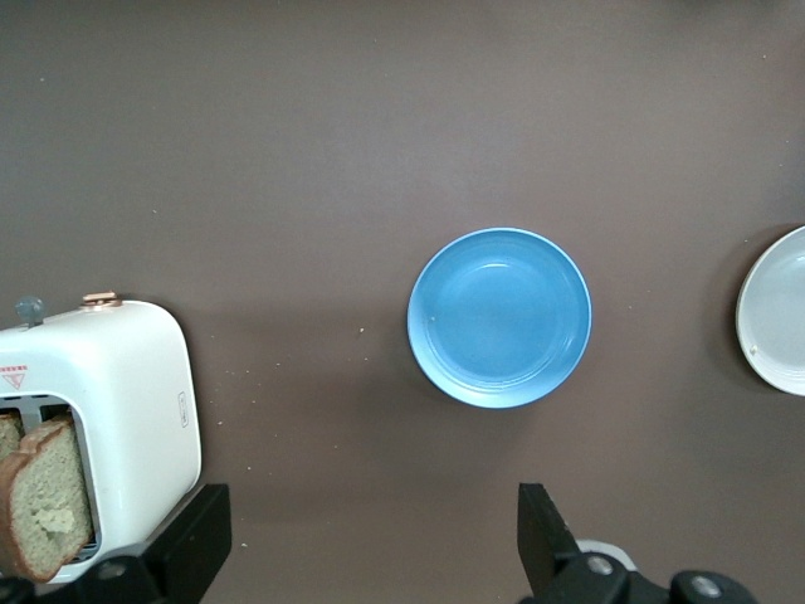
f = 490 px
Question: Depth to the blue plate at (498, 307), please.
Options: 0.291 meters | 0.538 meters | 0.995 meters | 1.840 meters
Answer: 0.538 meters

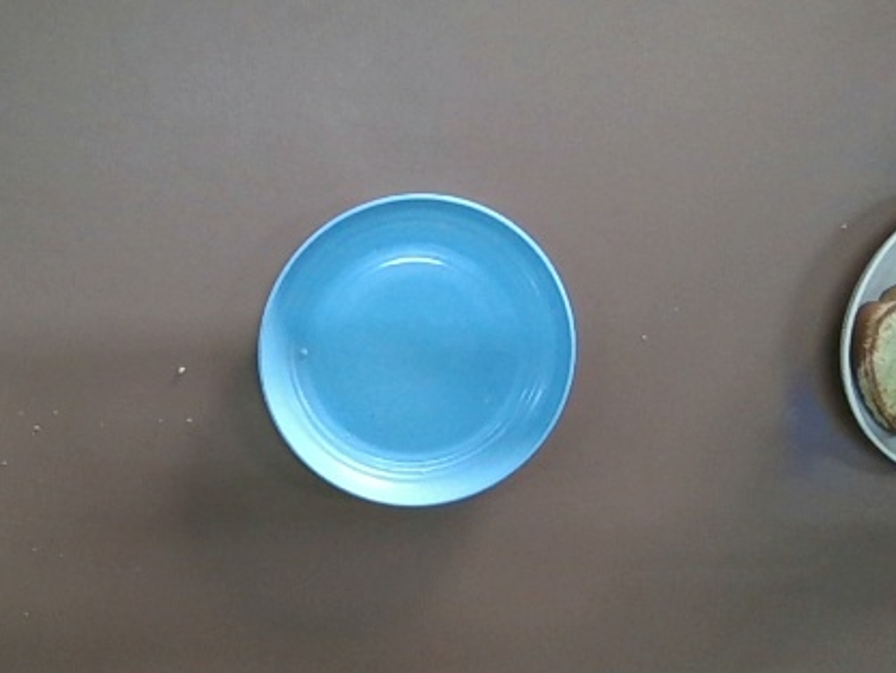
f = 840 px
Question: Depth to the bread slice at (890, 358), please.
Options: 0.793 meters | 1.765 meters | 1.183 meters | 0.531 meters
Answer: 0.531 meters

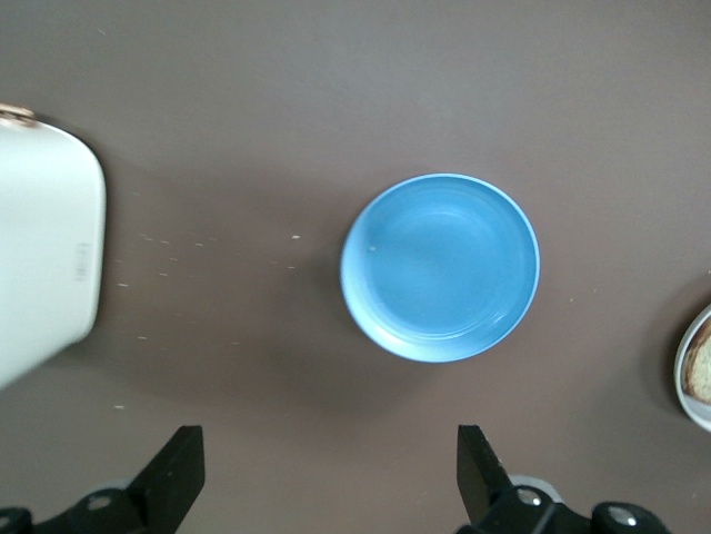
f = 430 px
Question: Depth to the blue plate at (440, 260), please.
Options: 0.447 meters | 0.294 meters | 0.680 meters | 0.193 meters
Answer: 0.447 meters

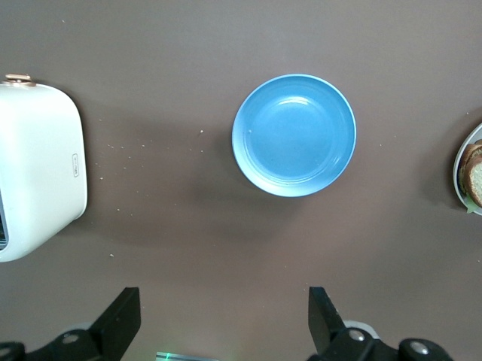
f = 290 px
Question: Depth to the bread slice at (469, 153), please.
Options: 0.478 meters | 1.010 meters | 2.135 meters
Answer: 0.478 meters

